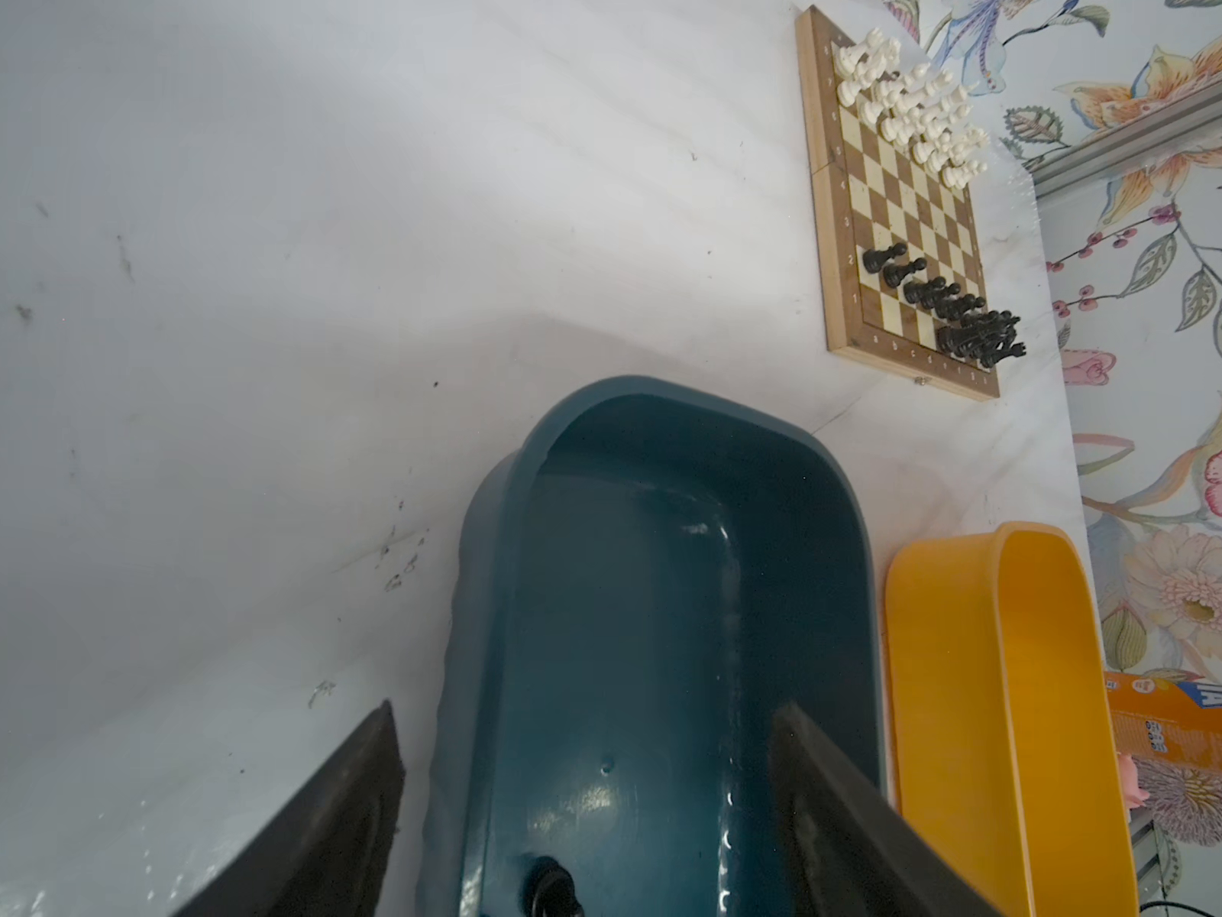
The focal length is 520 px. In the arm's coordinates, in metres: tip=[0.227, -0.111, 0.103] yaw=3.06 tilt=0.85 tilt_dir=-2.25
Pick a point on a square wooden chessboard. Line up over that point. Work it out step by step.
Square wooden chessboard: at (881, 202)
Where the gripper would land: (437, 667)
Gap right in the image ≈ 0.310 m
Gap up in the image ≈ 0.272 m
Image right, in the arm's axes = (cos(yaw), sin(yaw)) = (cos(3.06), sin(3.06)) = (-0.997, 0.082)
Image up, in the arm's axes = (-sin(yaw), cos(yaw)) = (-0.082, -0.997)
Move = gap right × image right + gap up × image up = 0.310 × (-0.997, 0.082) + 0.272 × (-0.082, -0.997) = (-0.331, -0.246) m
New position = tip + move = (0.227, -0.111) + (-0.331, -0.246) = (-0.104, -0.357) m
Length of the move = √((-0.331)² + (-0.246)²) = 0.412 m
Already lined up (within 0.02 m)? 0.412 ≥ 0.02, so no
